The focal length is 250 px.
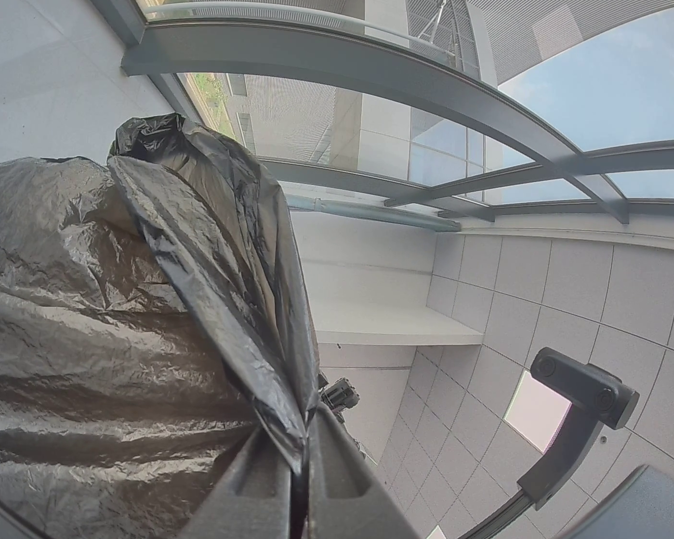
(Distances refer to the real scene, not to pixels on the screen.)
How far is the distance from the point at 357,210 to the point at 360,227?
20.0cm

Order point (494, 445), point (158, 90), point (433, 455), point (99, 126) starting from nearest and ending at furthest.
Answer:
1. point (99, 126)
2. point (158, 90)
3. point (494, 445)
4. point (433, 455)

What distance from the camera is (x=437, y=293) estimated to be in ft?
8.189

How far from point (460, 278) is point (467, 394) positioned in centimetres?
104.3

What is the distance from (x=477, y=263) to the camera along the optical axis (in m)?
2.022

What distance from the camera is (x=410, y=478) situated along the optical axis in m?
2.505

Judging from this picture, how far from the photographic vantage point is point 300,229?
2272 millimetres

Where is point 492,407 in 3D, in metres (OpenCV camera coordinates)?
(1.290, 1.077, 1.733)

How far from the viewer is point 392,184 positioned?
6.274ft

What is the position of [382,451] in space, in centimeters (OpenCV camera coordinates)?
(71.5, 249.4, 302.7)

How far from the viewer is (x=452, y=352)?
90.53 inches

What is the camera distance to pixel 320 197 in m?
2.326

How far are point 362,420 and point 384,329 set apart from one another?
1850 mm

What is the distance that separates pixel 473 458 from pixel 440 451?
18.43 inches

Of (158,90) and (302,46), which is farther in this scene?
(158,90)

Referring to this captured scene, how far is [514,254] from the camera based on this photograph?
65.77 inches

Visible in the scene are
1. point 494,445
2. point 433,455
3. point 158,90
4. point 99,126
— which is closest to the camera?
point 99,126

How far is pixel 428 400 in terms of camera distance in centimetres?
252.0

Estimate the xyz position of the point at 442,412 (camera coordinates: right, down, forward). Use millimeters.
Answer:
(1117, 1423, 2293)

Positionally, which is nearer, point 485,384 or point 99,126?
point 99,126

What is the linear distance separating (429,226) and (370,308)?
3.089 feet

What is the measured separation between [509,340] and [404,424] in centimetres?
189.0
